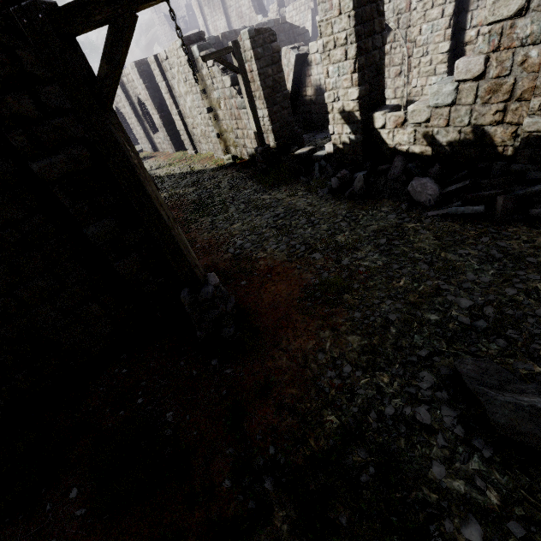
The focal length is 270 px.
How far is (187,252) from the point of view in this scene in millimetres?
4229

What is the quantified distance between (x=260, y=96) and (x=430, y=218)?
28.3 ft

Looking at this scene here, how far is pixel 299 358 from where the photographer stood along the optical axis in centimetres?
450

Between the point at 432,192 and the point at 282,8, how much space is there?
35131 mm

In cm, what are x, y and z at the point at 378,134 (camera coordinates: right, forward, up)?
(339, 859, 425)

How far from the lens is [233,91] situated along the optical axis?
1293cm

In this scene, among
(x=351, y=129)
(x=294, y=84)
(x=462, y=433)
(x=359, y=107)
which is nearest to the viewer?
(x=462, y=433)

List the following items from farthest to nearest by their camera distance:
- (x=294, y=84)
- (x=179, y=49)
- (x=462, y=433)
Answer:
(x=294, y=84) > (x=179, y=49) > (x=462, y=433)

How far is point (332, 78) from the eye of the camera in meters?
8.35

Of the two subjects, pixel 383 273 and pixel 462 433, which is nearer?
pixel 462 433

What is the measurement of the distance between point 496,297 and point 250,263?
4.96 m

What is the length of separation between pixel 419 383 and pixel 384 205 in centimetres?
534

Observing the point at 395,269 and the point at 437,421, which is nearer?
the point at 437,421

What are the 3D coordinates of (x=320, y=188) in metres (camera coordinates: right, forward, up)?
(1.73, 9.51, 2.84)

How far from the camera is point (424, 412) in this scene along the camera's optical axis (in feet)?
11.2

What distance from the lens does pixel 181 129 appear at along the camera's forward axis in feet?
64.2

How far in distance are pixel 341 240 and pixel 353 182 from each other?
3.31 m

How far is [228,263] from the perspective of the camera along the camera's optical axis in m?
7.34

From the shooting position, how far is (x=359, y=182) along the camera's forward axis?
8361mm

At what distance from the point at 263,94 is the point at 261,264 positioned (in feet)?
26.7

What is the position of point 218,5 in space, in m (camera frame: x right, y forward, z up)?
(-6.63, 34.85, 33.86)

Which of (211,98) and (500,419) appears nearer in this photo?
(500,419)

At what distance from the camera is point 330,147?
33.8ft
